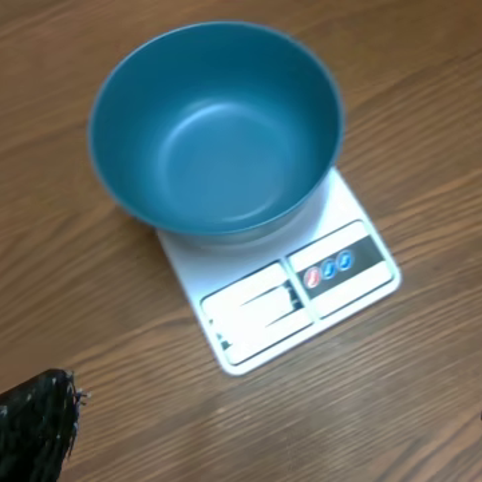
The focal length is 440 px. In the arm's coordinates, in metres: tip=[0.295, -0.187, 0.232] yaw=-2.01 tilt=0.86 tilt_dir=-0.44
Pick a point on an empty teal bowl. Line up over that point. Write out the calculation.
Empty teal bowl: at (213, 127)
Spot straight below the gripper: (283, 416)
Error right in the picture ≈ -0.059 m
Error up in the picture ≈ 0.215 m
Picture right, in the arm's axes = (cos(yaw), sin(yaw)) = (cos(-2.01), sin(-2.01)) = (-0.425, -0.905)
Picture up, in the arm's axes = (-sin(yaw), cos(yaw)) = (0.905, -0.425)
Move = error right · picture right + error up · picture up = -0.059 · (-0.425, -0.905) + 0.215 · (0.905, -0.425) = (0.220, -0.038) m
Goal = tip + move = (0.295, -0.187) + (0.220, -0.038) = (0.515, -0.225) m
Distance to move = √(0.220² + (-0.038)²) = 0.223 m
Lined up before the move (within 0.02 m)? 0.223 ≥ 0.02, so no
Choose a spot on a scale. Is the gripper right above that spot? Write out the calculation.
Scale: at (300, 287)
Spot straight below the gripper: (283, 416)
Error right in the picture ≈ 0.012 m
Error up in the picture ≈ 0.091 m
Picture right, in the arm's axes = (cos(yaw), sin(yaw)) = (cos(-2.01), sin(-2.01)) = (-0.425, -0.905)
Picture up, in the arm's axes = (-sin(yaw), cos(yaw)) = (0.905, -0.425)
Move = error right · picture right + error up · picture up = 0.012 · (-0.425, -0.905) + 0.091 · (0.905, -0.425) = (0.077, -0.050) m
Goal = tip + move = (0.295, -0.187) + (0.077, -0.050) = (0.372, -0.237) m
Distance to move = √(0.077² + (-0.050)²) = 0.092 m
Lined up (within 0.02 m)? 0.092 ≥ 0.02, so no
